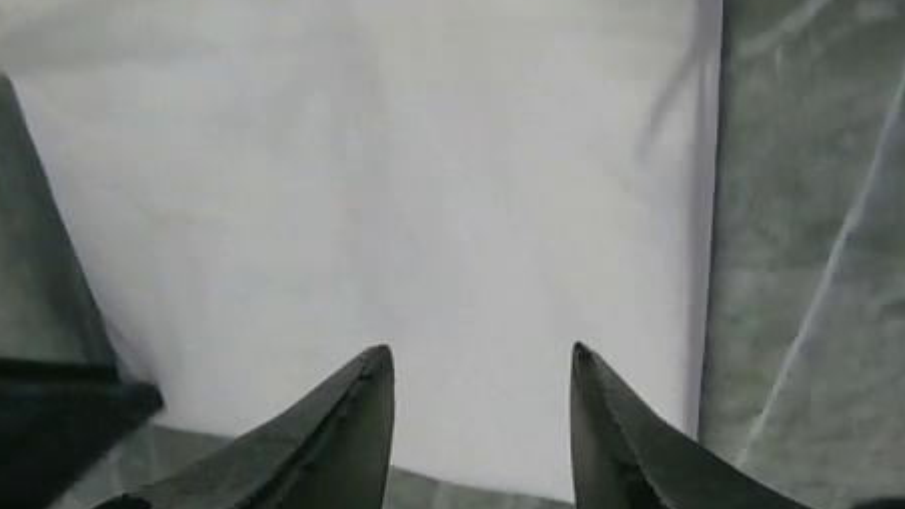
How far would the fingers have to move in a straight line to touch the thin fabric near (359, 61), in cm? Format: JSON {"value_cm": 11.4}
